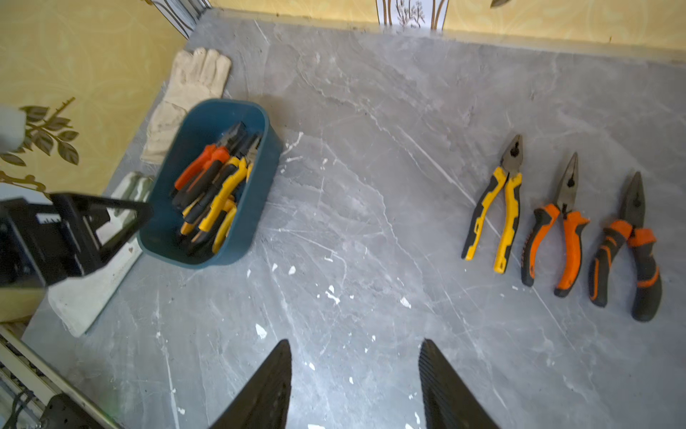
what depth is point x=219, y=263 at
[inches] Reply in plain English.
The depth is 12.8 inches.
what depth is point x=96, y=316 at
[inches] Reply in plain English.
The depth is 15.4 inches.
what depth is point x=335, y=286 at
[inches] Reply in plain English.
The depth is 13.2 inches.
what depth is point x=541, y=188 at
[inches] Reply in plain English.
The depth is 12.6 inches.
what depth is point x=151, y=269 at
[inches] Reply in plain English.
The depth is 15.7 inches.
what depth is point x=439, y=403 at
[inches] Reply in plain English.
The depth is 2.8 inches.
